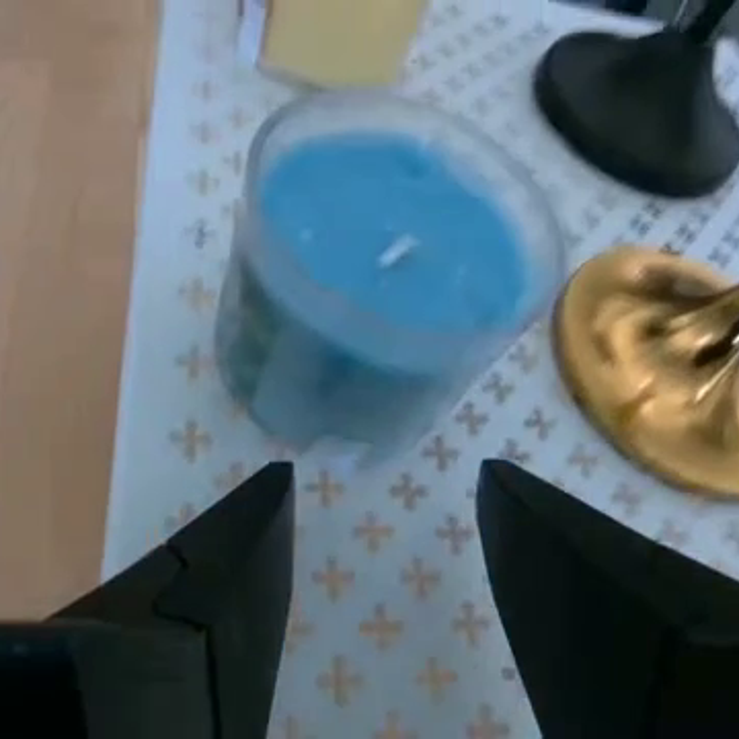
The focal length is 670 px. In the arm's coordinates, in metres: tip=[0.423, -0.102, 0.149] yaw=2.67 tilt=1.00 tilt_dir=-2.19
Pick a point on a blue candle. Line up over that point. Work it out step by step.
Blue candle: at (380, 278)
Going straight down, the gripper lands at: (364, 515)
Error right in the picture: about -0.008 m (as if seen from straight overhead; perspective puts the point's pixel right of the landing spot)
Error up in the picture: about 0.020 m
Picture right, in the arm's axes = (cos(yaw), sin(yaw)) = (cos(2.67), sin(2.67)) = (-0.891, 0.454)
Picture up, in the arm's axes = (-sin(yaw), cos(yaw)) = (-0.454, -0.891)
Move = error right * picture right + error up * picture up = -0.008 * (-0.891, 0.454) + 0.020 * (-0.454, -0.891) = (-0.002, -0.021) m
New position = tip + move = (0.423, -0.102) + (-0.002, -0.021) = (0.421, -0.123) m
Length of the move = sqrt((-0.002)^2 + (-0.021)^2) = 0.021 m
Already lined up (within 0.02 m)? 0.021 >= 0.02, so no
